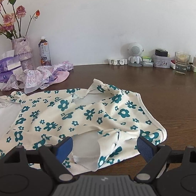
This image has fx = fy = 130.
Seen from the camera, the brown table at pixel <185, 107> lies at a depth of 31.9 cm.
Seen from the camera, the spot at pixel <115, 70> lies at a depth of 64.6 cm.
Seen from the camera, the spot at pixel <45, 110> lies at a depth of 31.0 cm.
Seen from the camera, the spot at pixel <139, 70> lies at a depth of 63.9 cm.
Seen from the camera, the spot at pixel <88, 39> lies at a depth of 72.9 cm.
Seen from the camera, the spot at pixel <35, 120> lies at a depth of 28.1 cm.
